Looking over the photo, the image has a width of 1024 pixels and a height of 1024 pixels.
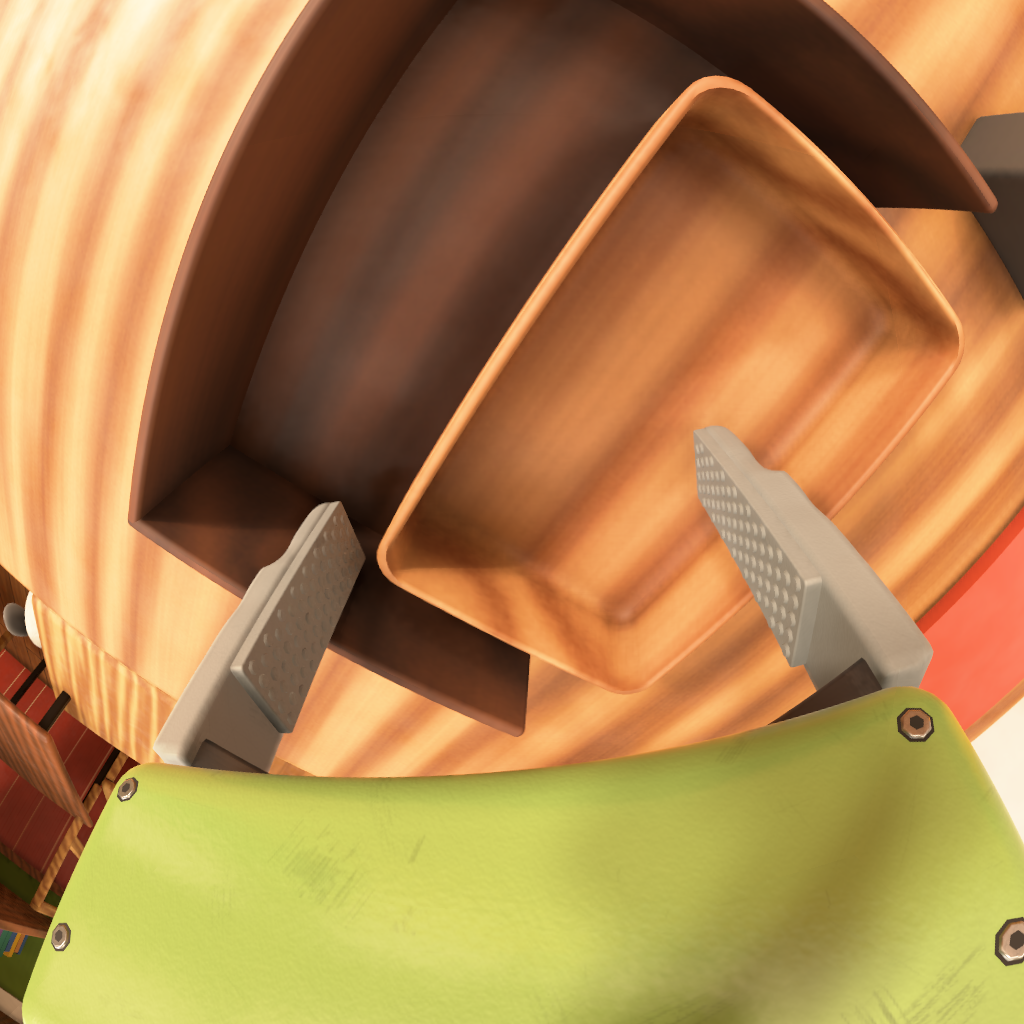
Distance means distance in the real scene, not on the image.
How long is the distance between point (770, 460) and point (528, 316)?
9.6cm

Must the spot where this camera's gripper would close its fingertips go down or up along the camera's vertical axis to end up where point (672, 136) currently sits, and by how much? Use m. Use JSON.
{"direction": "up", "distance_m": 0.094}

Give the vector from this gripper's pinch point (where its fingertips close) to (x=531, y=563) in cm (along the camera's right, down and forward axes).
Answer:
(0.5, 2.2, 2.8)

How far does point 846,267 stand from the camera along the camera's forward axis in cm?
11.3

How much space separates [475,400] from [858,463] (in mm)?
100

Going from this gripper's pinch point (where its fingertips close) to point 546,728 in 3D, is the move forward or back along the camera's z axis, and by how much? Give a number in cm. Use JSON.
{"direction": "forward", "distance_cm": 9.5}

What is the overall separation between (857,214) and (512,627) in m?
0.144

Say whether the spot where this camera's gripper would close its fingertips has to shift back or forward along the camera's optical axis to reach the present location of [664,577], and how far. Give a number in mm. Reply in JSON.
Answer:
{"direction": "forward", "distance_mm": 26}

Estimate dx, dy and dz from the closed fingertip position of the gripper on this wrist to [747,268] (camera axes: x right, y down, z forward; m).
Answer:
(0.064, -0.064, -0.026)

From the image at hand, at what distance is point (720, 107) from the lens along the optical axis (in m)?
0.081

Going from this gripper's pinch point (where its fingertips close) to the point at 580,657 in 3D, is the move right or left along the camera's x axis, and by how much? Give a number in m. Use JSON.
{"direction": "right", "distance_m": 0.020}

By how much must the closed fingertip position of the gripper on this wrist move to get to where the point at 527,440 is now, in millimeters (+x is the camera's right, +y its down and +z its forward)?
(3, -18, 6)

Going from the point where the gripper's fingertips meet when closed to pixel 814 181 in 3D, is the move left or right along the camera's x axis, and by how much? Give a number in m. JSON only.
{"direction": "right", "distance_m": 0.067}

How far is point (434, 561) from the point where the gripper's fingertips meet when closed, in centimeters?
3.2

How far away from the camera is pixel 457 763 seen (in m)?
0.266

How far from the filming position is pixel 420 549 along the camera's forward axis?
0.496 feet

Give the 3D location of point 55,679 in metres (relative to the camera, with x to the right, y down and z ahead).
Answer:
(-1.214, 0.445, 0.908)

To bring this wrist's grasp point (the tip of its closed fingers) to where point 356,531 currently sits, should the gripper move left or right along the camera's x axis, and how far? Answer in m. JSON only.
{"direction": "left", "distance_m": 0.057}

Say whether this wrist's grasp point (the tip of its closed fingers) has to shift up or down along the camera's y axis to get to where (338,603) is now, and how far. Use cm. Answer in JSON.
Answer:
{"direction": "down", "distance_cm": 2.9}

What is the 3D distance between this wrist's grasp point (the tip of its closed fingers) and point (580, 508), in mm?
26
